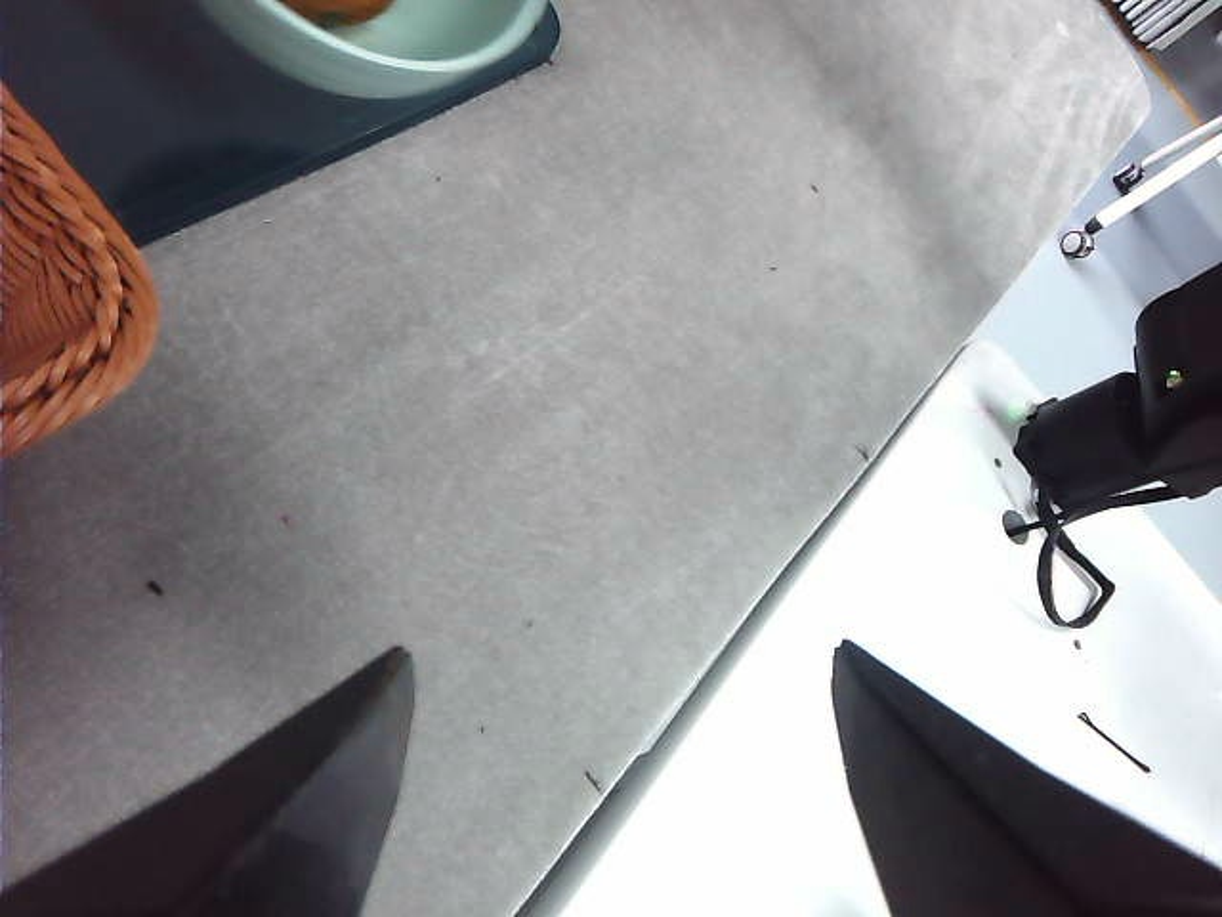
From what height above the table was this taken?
0.295 metres
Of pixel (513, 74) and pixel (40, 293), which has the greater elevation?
pixel (40, 293)
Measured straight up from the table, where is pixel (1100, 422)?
0.057 metres
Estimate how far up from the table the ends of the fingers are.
0.186 metres
